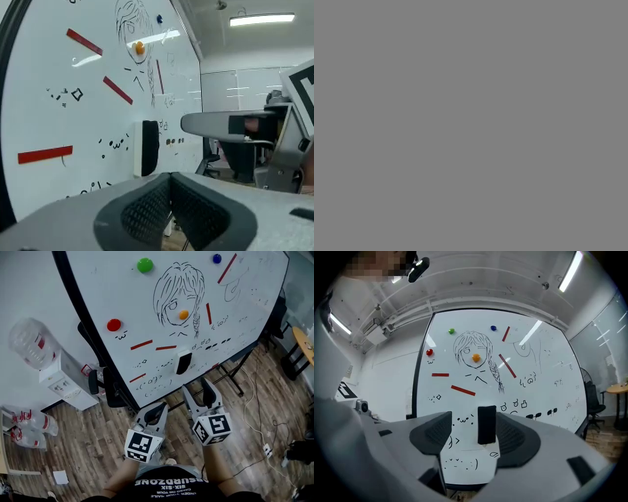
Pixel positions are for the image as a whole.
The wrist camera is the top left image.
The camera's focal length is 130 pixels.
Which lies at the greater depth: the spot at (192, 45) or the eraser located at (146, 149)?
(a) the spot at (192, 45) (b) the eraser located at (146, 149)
(a)
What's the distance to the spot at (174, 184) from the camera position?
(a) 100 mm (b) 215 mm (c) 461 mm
(a)
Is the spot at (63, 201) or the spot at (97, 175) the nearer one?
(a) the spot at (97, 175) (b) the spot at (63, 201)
(b)
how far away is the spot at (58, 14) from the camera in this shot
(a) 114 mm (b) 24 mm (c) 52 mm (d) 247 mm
(a)
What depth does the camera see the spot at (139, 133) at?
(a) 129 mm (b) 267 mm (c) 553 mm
(b)
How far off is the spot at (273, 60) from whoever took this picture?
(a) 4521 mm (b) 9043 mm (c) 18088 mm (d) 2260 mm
(d)
